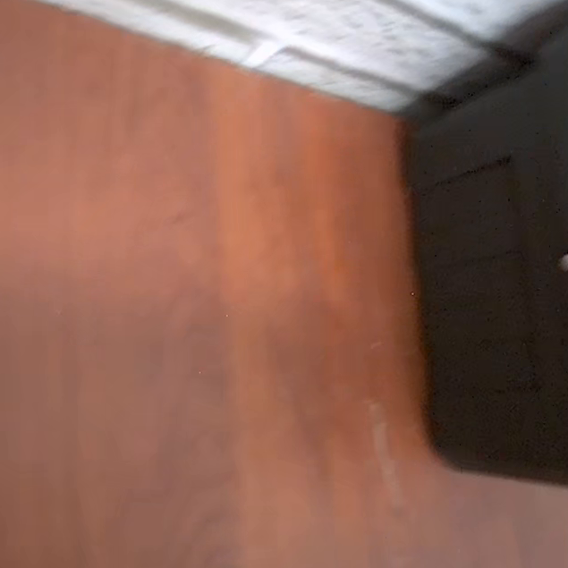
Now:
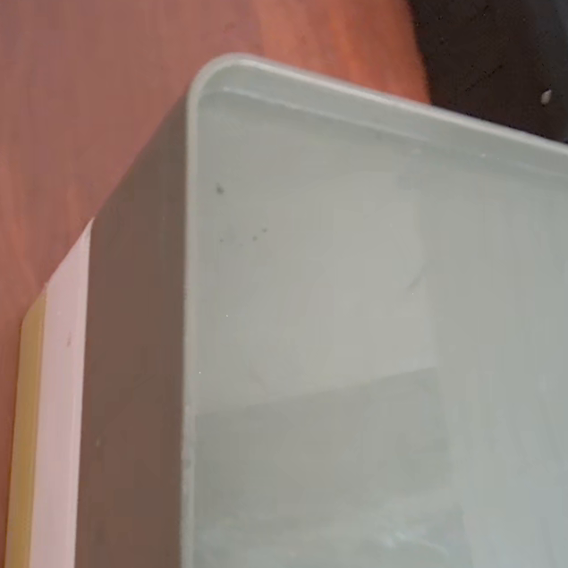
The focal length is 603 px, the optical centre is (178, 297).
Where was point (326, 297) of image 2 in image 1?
out of view
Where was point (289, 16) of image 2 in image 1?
[261, 207]
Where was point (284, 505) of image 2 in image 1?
out of view
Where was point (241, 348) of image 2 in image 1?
out of view
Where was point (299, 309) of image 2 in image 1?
out of view
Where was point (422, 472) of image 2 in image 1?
out of view
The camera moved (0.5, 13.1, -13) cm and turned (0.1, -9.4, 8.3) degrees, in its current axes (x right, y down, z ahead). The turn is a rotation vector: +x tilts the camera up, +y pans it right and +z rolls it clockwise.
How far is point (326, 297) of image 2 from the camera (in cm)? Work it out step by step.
Match in image 1: out of view, so can't triangulate
Depth by eye ≈ 13.0 cm
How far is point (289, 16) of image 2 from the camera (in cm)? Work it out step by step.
Match in image 1: (261, 207)
Lens distortion: small, but non-square pixels can throw off triangulation
Depth by eye ≈ 41.3 cm
